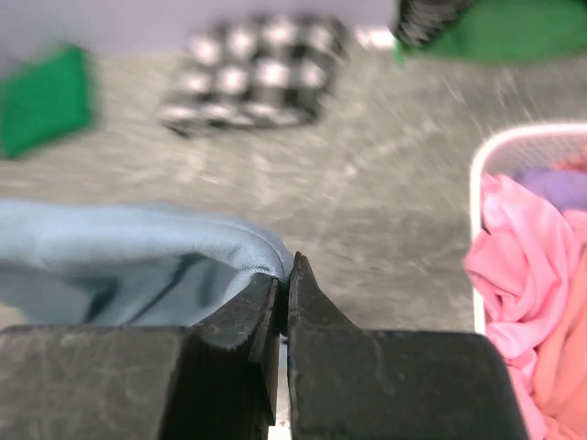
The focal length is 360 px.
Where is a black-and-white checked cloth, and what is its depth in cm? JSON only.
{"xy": [255, 72], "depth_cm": 61.2}
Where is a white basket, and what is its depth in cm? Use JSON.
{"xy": [523, 147], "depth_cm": 44.6}
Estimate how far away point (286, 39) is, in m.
0.60
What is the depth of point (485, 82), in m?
0.56
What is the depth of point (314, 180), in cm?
56.4
